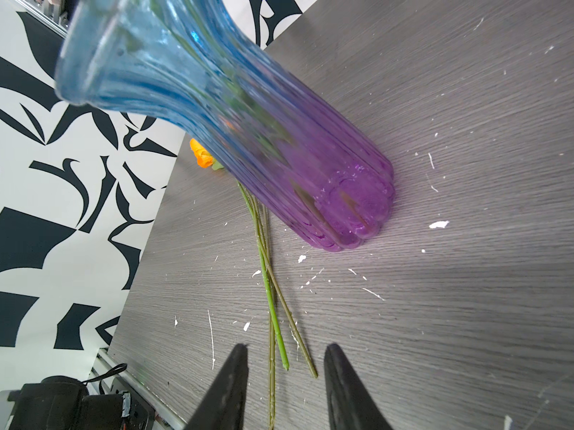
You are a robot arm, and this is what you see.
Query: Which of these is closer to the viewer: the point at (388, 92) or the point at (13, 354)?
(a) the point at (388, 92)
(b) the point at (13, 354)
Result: a
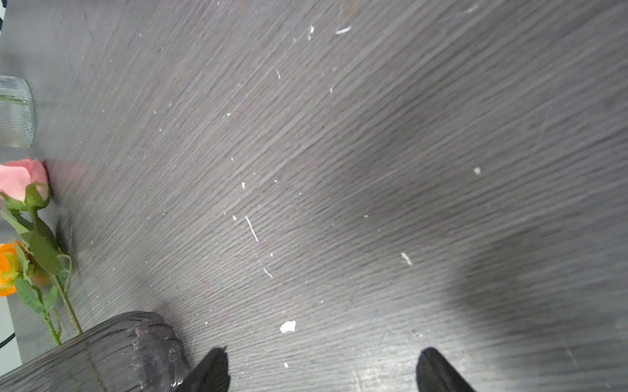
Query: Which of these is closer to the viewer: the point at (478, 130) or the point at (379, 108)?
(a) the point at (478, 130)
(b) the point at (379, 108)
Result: a
